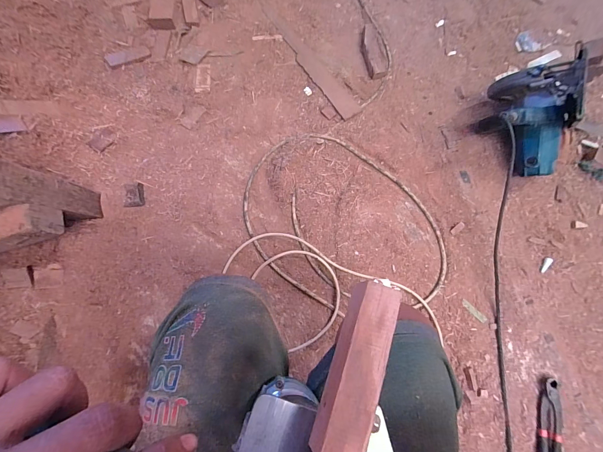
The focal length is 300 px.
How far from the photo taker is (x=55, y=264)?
64.7 cm

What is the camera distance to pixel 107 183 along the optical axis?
2.281 ft

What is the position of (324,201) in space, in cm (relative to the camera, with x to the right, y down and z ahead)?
(5.4, -5.9, 71.8)

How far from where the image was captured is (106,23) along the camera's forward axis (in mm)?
879

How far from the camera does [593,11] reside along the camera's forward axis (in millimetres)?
950

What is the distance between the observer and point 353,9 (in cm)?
91.1

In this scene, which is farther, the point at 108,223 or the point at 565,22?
the point at 565,22

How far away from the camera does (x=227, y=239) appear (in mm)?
699

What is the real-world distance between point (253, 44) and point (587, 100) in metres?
0.965

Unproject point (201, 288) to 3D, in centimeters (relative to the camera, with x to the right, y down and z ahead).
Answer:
(-11.6, 7.2, 35.0)

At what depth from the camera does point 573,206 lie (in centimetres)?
75.4

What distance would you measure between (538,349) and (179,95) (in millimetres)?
1047

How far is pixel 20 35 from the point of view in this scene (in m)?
0.706

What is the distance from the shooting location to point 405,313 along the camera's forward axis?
314 mm

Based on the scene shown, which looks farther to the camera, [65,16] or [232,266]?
[65,16]

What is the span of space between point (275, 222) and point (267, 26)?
614 mm

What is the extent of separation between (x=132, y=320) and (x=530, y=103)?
1007 millimetres

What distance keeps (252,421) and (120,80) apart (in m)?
0.925

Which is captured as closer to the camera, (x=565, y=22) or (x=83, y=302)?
(x=83, y=302)

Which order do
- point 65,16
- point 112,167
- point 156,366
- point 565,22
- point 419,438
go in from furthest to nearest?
1. point 565,22
2. point 65,16
3. point 112,167
4. point 156,366
5. point 419,438

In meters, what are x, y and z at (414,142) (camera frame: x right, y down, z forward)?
(0.291, -0.213, 0.773)

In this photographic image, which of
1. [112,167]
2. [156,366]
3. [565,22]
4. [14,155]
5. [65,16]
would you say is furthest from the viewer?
[565,22]

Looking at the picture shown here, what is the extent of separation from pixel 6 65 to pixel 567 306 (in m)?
1.359
